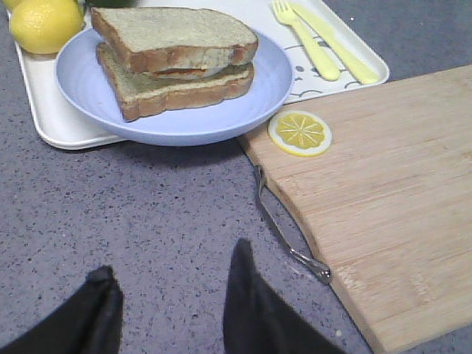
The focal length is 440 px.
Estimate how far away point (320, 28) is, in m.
0.548
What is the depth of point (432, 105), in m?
0.449
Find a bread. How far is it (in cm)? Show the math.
Pixel: (142, 96)
Edge pixels: (109, 80), (235, 98)
Size in the image = √((235 - 109)² + (98 - 80)²) = 127 px
Actual size ≈ 11.8 cm
Depth = focal length × actual size / size in the image = 440 × 11.8 / 127 = 40.9 cm
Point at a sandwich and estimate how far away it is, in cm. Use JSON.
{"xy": [166, 58], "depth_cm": 37.2}
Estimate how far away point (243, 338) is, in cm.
10.8
